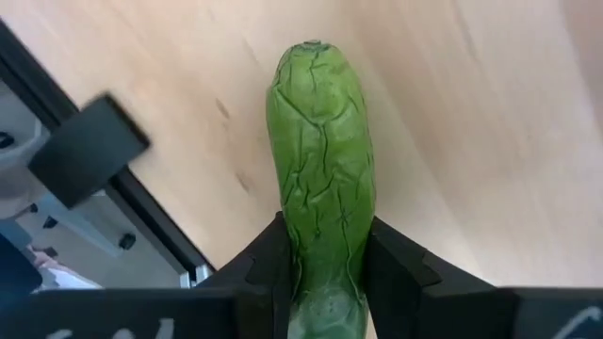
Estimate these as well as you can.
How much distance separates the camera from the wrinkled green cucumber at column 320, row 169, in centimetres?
8.1
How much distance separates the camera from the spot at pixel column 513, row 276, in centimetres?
11.9
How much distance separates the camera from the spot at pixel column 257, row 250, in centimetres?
7.4
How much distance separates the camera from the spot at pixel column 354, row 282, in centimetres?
9.2
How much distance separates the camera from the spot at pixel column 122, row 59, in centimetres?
10.8
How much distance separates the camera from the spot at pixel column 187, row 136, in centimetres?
11.7
